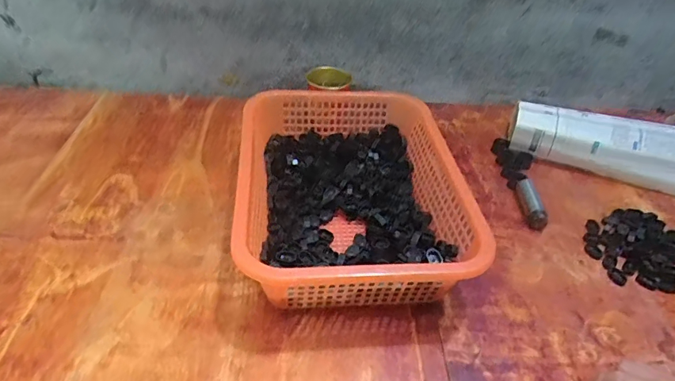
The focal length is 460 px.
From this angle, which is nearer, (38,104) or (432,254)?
(432,254)

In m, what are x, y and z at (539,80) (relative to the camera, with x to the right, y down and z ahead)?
(0.362, -0.197, 0.819)

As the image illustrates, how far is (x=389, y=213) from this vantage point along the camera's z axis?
0.558 meters

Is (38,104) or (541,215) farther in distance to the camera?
(38,104)

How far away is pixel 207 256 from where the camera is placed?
516 mm

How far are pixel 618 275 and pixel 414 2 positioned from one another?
19.32 inches

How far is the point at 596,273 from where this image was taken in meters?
0.535

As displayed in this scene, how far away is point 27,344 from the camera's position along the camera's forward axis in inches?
16.64

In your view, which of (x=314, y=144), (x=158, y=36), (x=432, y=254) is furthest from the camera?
(x=158, y=36)

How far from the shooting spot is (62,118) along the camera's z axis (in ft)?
2.311

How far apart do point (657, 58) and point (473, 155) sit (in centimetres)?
42.2

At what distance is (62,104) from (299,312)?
0.554 meters

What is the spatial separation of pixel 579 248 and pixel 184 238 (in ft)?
1.574

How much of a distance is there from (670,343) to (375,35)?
0.561m

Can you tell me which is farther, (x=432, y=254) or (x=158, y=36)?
(x=158, y=36)

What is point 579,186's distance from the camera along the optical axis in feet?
2.133

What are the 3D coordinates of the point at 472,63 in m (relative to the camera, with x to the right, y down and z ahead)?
(0.222, -0.209, 0.748)

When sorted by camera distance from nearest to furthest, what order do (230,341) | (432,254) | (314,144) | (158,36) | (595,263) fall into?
(230,341), (432,254), (595,263), (314,144), (158,36)

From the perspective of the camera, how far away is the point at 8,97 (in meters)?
0.744

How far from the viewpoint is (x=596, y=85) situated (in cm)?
84.0

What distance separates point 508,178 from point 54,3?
718mm

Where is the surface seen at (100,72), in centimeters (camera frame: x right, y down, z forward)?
(-39.2, -19.4, 75.2)

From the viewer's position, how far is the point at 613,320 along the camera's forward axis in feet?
1.601
